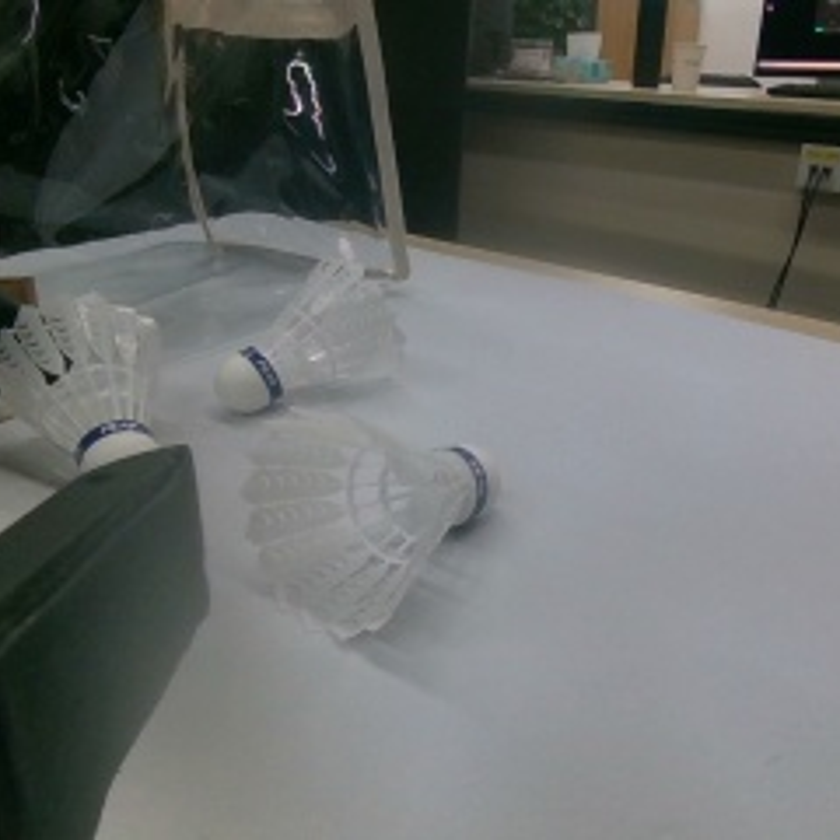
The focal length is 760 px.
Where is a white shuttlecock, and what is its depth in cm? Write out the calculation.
Position in the image: (358, 498)
Opposite edges: (270, 587), (397, 442)
Size in pixels = sqrt((397 - 270)^2 + (587 - 442)^2) = 193 px
True size: about 5.8 cm
Distance = focal length * true size / size in pixels = 760 * 5.8 / 193 = 22.8 cm
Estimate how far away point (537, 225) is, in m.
1.69
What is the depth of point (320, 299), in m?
0.33
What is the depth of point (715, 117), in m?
1.39
